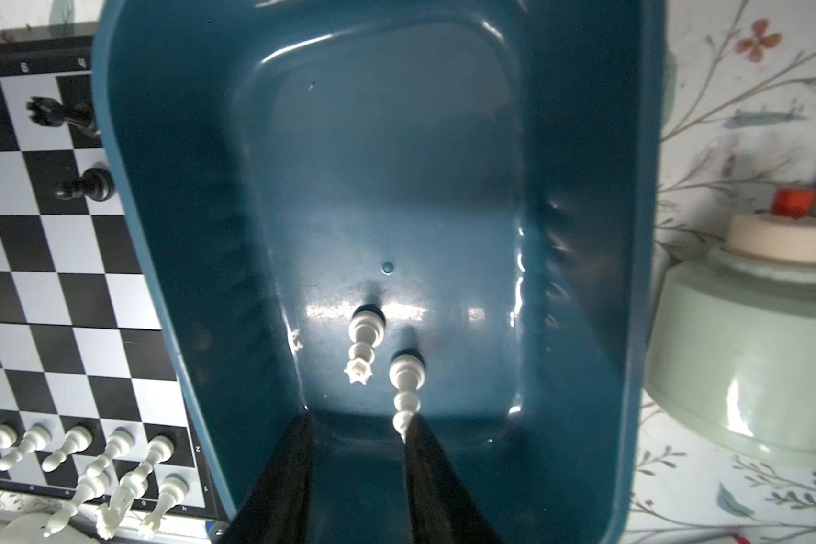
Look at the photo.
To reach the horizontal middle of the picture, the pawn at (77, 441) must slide right.
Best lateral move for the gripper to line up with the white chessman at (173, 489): left.
